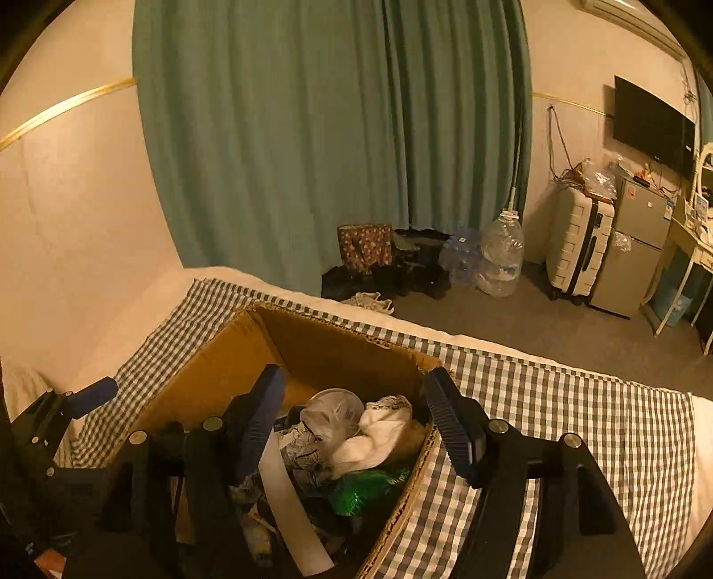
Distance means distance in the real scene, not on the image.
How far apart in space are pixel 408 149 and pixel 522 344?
55.60 inches

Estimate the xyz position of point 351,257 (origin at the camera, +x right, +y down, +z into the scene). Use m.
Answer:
(-0.031, -0.242, 1.591)

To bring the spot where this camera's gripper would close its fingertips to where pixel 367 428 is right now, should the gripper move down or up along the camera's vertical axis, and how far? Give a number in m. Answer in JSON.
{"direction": "down", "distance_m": 0.062}

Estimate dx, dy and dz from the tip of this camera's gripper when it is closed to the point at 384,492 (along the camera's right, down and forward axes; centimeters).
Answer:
(1.7, 9.0, 1.7)

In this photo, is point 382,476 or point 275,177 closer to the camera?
point 382,476

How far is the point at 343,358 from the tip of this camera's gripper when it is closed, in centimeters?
12.7

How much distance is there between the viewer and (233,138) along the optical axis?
698 millimetres

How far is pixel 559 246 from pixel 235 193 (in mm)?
1575

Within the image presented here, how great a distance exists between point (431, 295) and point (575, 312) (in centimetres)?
88.3

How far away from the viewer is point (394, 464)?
6.57 inches

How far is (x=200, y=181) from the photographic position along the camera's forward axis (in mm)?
673

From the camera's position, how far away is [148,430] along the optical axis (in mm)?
179

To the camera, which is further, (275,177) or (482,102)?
(482,102)

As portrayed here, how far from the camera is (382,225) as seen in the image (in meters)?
1.675

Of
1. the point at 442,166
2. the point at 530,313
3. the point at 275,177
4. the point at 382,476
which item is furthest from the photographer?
the point at 442,166

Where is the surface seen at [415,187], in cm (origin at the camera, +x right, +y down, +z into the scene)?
(41.6, -78.9, 180.3)

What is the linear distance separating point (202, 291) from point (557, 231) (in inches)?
67.29

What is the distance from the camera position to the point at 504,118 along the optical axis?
48.90 inches

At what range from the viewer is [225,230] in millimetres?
806

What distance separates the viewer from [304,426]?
19.2cm

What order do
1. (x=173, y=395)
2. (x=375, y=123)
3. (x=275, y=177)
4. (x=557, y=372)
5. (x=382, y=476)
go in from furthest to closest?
1. (x=375, y=123)
2. (x=275, y=177)
3. (x=557, y=372)
4. (x=173, y=395)
5. (x=382, y=476)

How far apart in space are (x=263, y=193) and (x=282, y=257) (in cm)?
26.6

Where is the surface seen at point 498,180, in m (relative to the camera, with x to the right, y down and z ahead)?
(0.930, -0.776, 1.512)

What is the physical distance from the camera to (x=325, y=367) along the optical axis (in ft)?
0.920

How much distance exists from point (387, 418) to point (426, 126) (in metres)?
1.874

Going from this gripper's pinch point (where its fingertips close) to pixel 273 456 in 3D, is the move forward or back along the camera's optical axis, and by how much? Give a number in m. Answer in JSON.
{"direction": "forward", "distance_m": 0.035}

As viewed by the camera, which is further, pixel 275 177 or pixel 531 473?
pixel 275 177
